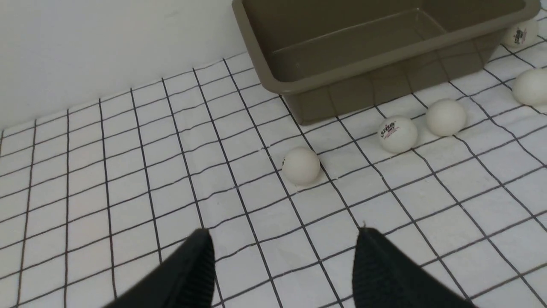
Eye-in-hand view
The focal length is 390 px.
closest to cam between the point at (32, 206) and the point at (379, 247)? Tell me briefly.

The point at (379, 247), I think.

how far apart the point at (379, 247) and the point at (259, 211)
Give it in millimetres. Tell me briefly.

Estimated: 304 millimetres.

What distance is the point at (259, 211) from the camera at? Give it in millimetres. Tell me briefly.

It's about 399 millimetres away.

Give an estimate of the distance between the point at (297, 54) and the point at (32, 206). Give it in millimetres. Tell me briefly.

~389 millimetres

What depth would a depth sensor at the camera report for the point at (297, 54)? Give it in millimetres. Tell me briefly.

Roughly 555 millimetres.

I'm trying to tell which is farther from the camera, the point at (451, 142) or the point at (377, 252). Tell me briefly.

I'd go with the point at (451, 142).

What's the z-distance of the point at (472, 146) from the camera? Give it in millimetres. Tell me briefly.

Its depth is about 409 millimetres.

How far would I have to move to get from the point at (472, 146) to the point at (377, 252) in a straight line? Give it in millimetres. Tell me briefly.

Somewhere around 362 millimetres.

